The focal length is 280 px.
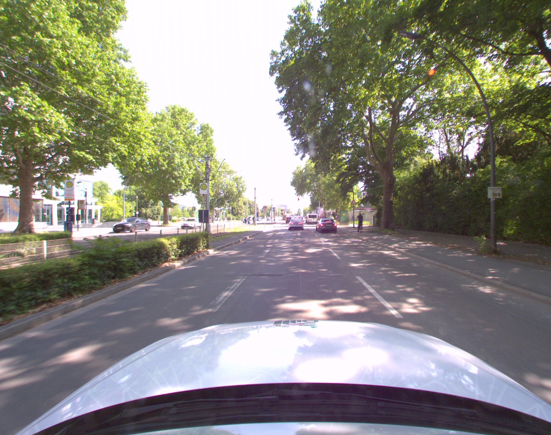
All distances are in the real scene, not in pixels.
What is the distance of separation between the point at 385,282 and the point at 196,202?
70143mm

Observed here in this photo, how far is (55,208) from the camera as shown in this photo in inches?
2247

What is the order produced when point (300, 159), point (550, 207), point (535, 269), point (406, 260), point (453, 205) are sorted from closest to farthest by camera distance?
point (535, 269)
point (406, 260)
point (550, 207)
point (453, 205)
point (300, 159)

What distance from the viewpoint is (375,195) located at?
31.5 meters

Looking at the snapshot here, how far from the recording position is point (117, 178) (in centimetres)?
4570

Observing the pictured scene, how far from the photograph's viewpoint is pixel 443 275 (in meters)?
7.33

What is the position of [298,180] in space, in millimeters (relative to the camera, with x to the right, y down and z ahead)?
(5798, -8964, 66791)

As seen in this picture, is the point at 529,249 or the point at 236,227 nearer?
the point at 529,249

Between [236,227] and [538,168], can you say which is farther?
[236,227]

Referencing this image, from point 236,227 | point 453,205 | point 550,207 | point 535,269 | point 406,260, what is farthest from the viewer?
point 236,227

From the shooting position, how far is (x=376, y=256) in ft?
35.4

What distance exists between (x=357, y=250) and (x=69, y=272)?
35.0ft

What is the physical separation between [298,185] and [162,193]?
31081mm

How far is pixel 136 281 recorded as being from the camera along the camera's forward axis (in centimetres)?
707

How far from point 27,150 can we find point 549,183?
1269 inches

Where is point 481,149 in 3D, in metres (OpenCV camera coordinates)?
(15.00, -4.90, 19.00)

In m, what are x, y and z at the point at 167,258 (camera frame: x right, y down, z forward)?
(-3.68, 1.41, 9.83)

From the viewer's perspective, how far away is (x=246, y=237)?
21856 millimetres

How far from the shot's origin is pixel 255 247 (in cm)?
1476

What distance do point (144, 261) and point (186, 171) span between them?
36.2 meters

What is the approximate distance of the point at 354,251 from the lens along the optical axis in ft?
40.5

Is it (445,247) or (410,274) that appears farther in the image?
(445,247)

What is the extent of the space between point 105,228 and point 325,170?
3053cm
